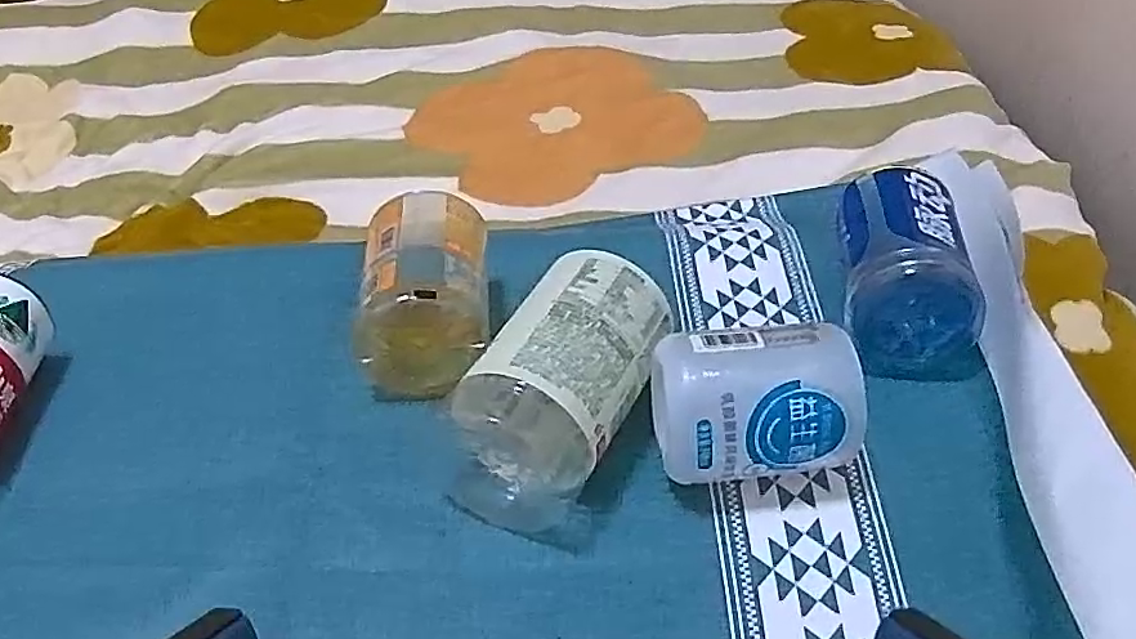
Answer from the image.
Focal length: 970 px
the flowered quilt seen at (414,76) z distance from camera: 984 mm
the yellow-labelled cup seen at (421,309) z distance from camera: 393 mm
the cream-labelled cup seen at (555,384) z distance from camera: 349 mm
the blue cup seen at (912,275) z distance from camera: 393 mm
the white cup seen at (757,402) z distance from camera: 348 mm
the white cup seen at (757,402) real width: 57 mm
